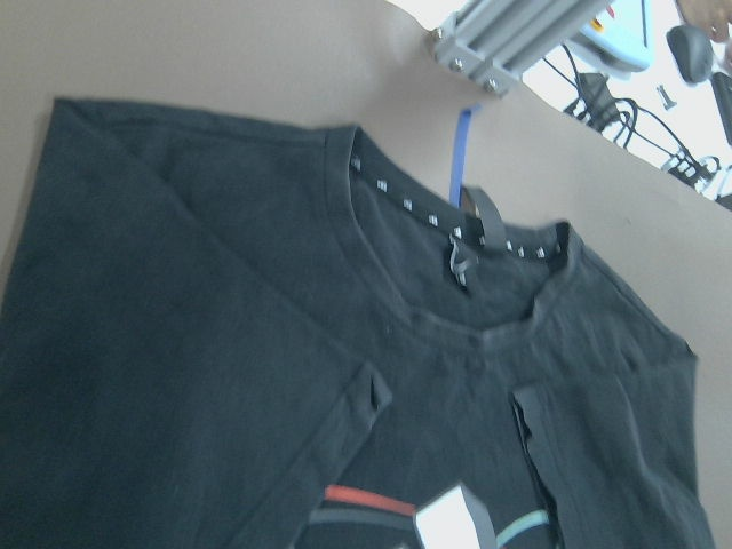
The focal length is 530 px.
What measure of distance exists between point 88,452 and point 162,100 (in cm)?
17.2

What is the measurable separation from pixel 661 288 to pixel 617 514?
0.205m

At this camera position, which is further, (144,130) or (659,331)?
(659,331)

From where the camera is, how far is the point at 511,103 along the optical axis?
1.365ft

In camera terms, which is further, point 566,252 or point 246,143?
point 566,252

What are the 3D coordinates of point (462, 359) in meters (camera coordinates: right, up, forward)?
(0.058, -0.049, 0.319)

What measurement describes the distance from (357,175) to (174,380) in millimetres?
157

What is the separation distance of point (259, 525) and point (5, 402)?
0.377 ft

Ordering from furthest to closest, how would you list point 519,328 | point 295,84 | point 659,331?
point 659,331 → point 519,328 → point 295,84

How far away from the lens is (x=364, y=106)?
0.340 m

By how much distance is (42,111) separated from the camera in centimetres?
24.0

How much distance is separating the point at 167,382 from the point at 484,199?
23.3 cm

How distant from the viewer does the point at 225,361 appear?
24.9 cm

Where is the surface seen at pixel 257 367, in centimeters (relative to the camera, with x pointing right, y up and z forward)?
(-5.2, -4.3, 25.6)

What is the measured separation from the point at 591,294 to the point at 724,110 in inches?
27.03

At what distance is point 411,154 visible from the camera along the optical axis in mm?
349

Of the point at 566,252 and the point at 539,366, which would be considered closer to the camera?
the point at 539,366

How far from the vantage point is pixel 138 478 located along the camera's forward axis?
217 millimetres

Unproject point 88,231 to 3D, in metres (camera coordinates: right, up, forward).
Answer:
(-0.121, 0.020, 0.232)

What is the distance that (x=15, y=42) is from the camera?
24.3cm

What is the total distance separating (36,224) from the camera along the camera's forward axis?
8.73 inches

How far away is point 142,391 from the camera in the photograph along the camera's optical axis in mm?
227

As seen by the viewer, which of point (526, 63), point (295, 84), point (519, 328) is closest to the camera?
point (295, 84)
